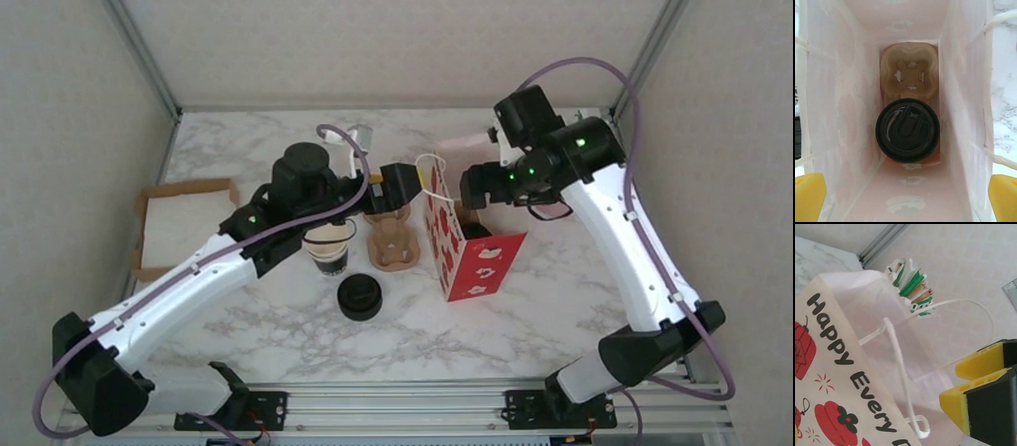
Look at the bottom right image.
Operator: What lateral offset separates the bag at (838,393) from the gripper's fingertips in centimeters?
Robot: Left by 6.6 centimeters
Operator: The bag at (838,393) is how far from the camera in centimeters?
Robot: 20.8 centimeters
